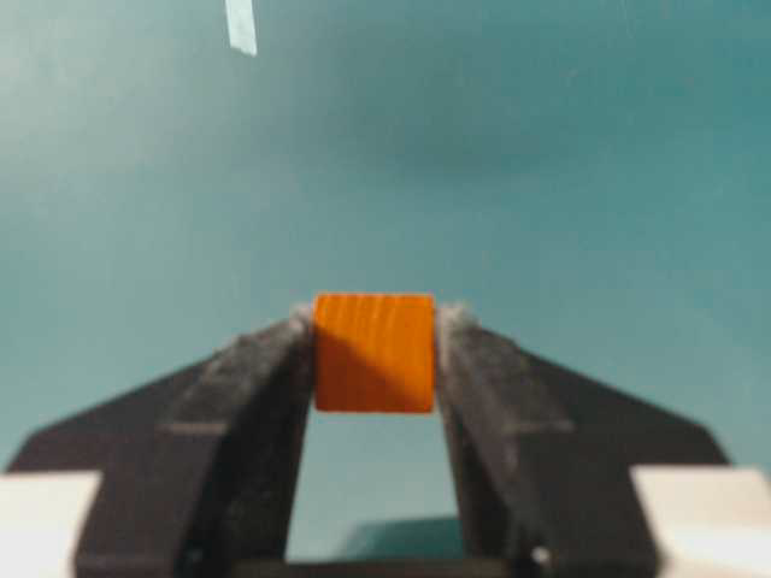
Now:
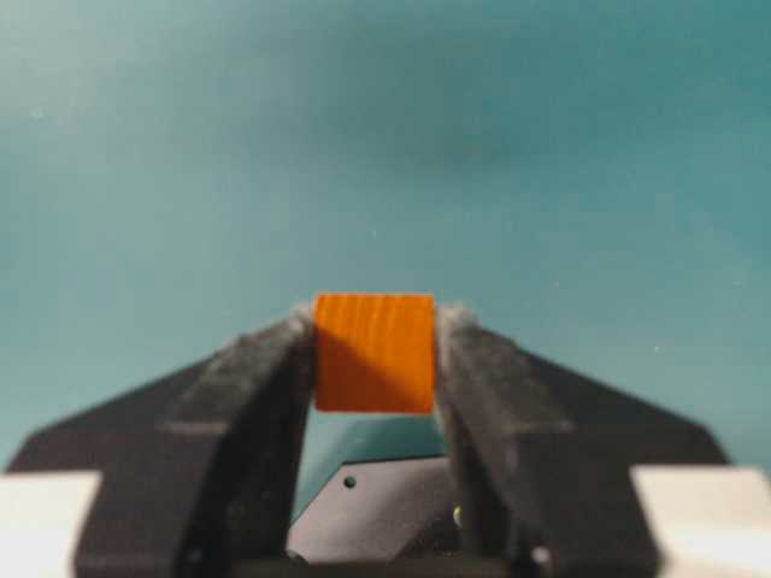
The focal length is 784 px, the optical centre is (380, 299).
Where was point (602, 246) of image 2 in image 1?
[612, 350]
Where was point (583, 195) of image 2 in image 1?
[592, 298]
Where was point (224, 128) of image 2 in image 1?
[229, 228]
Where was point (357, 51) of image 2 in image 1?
[363, 152]
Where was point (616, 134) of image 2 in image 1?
[624, 237]
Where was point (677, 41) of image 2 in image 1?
[685, 143]
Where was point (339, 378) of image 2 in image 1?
moved
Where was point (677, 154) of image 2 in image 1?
[686, 257]
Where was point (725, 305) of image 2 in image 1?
[737, 410]
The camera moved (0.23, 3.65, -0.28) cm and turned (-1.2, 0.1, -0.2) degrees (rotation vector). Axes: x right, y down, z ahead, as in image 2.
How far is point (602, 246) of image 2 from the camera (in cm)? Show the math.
Match in image 1: (612, 350)
Lens distortion: small
Without the rotation = (612, 350) rotated by (1.2, -0.1, 0.2) degrees = (610, 334)
Shift in y = 334 - 246 = 88 px
Pixels from centre = 334 - 299 = 35 px
Depth = (focal length * move down - pixels from centre * move ahead) / shift = (784 * 3.65 - 35 * (-0.28)) / 88 = (2861.6 - (-9.8)) / 88 = 2871.4 / 88 = 32.6 cm
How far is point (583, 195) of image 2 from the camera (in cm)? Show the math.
Match in image 1: (592, 298)
Lens distortion: small
Without the rotation = (592, 298) rotated by (1.2, -0.1, 0.2) degrees = (591, 282)
Shift in y = 282 - 195 = 87 px
Pixels from centre = 282 - 299 = -17 px
Depth = (focal length * move down - pixels from centre * move ahead) / shift = (784 * 3.65 - (-17) * (-0.28)) / 87 = (2861.6 - 4.76) / 87 = 2856.84 / 87 = 32.8 cm
